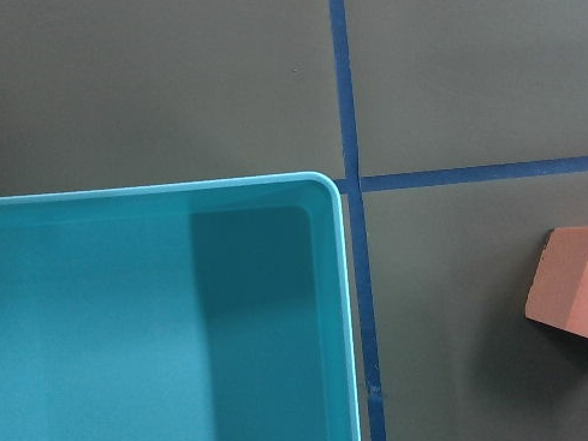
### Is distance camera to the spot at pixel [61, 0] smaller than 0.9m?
yes

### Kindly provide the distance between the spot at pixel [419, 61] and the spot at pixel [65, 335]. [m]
approximately 0.292m

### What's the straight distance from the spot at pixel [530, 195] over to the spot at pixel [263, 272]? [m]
approximately 0.183m

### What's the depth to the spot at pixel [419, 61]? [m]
approximately 0.370m

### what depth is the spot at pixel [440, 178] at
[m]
approximately 0.369m

